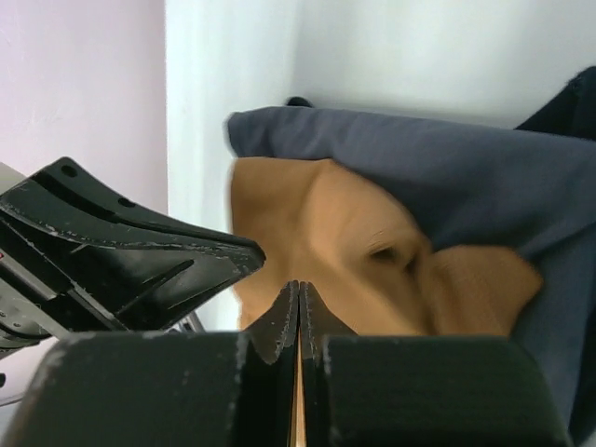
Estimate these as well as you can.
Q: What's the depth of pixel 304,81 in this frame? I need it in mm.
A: 291 mm
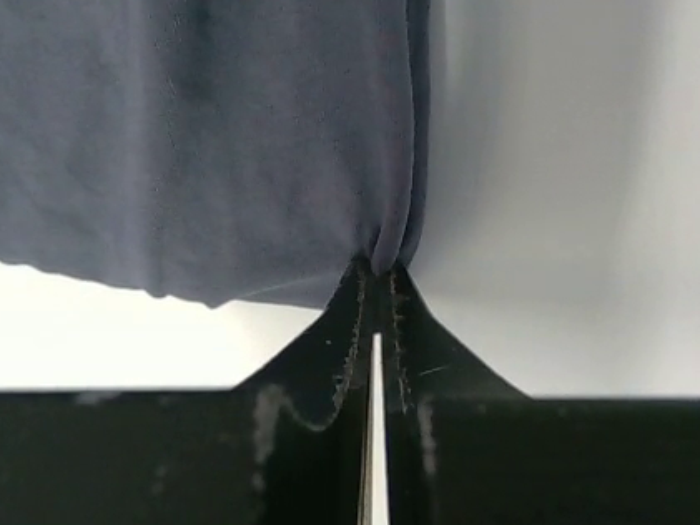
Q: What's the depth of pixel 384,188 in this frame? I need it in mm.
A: 154 mm
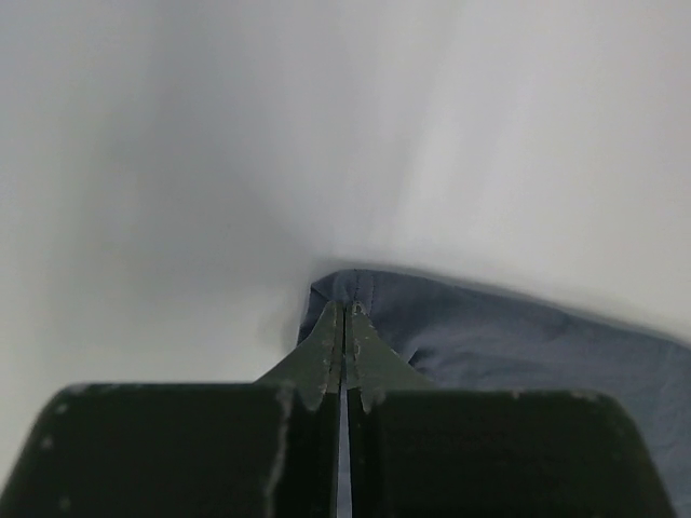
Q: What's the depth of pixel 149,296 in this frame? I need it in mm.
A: 146 mm
